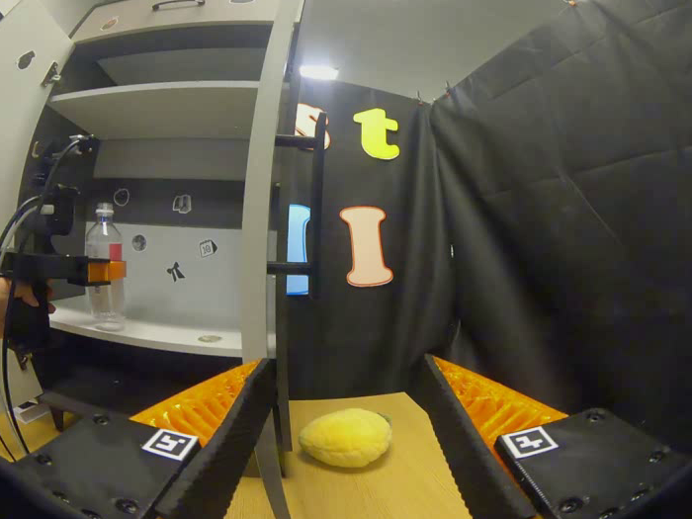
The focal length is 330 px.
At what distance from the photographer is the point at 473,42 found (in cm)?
153.9

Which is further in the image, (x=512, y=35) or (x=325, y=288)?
(x=512, y=35)

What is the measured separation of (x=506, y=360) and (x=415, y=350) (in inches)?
13.44

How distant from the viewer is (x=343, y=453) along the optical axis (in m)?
0.547

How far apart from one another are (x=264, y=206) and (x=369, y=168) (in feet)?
3.399

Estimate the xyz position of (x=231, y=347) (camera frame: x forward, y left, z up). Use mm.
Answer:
(489, 188, -170)

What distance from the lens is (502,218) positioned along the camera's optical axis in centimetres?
92.1

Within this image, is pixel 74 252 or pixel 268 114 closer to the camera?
pixel 268 114

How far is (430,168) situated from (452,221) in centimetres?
28.2

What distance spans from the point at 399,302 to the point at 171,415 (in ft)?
3.496

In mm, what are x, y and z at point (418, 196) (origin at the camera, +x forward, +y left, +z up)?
(1191, -285, 276)

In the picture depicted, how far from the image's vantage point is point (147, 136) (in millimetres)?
604

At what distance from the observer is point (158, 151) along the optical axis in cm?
62.5

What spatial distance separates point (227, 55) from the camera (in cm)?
51.6

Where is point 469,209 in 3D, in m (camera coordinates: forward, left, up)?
(1.075, -0.447, 0.199)

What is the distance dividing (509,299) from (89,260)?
1.059m

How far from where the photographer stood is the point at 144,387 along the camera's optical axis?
630 mm

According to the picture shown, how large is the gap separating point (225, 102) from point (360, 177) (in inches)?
27.49

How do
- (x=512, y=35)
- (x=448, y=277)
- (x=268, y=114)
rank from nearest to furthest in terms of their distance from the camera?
(x=268, y=114) → (x=448, y=277) → (x=512, y=35)

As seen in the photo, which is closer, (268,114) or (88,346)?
(268,114)

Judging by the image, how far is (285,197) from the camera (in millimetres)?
414

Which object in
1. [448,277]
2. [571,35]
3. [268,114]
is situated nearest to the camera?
[268,114]

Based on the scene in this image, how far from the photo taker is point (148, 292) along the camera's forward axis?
64.0 centimetres
